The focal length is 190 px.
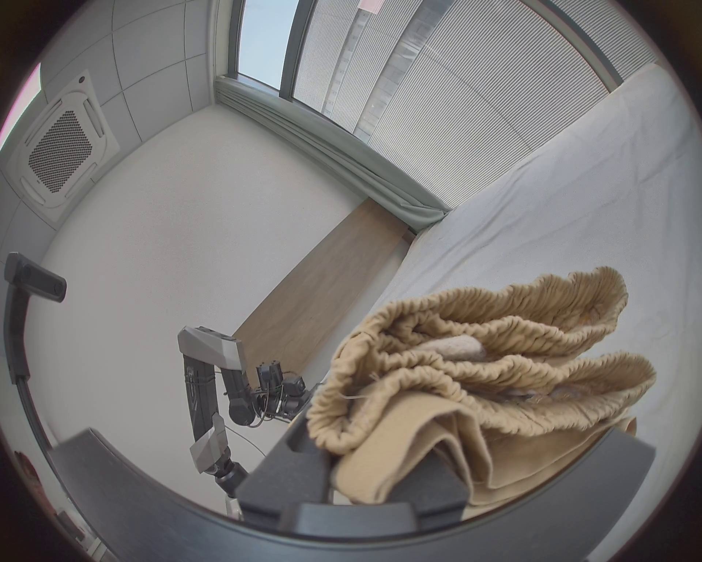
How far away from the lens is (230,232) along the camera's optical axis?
101.7 centimetres

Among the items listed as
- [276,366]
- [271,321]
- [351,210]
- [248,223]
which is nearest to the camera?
[276,366]

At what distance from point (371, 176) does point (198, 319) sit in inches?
53.34

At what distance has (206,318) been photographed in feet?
2.75

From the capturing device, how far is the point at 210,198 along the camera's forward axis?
103.0cm

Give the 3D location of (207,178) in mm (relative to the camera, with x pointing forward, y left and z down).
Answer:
(1060, 1028, -745)

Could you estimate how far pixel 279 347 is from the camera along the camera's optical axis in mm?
901

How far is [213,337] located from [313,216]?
1053mm

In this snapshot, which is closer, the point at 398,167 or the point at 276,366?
the point at 276,366

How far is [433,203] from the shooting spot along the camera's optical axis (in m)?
1.14

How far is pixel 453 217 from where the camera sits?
0.95m

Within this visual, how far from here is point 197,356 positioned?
1.010 ft

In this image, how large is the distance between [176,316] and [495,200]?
163.8 centimetres

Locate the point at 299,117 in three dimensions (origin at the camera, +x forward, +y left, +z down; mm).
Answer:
(1086, 367, -1192)

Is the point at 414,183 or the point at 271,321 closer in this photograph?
the point at 271,321

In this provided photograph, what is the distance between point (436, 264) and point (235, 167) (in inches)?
58.87

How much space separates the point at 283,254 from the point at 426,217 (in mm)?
947

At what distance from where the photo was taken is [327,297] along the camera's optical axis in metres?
1.06

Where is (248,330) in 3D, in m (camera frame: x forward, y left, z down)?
(0.881, 0.520, 0.245)

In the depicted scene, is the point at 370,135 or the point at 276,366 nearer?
the point at 276,366

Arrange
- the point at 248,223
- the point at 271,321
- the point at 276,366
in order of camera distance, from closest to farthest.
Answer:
the point at 276,366 < the point at 271,321 < the point at 248,223

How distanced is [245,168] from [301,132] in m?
0.49

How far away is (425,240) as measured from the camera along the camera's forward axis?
1086mm
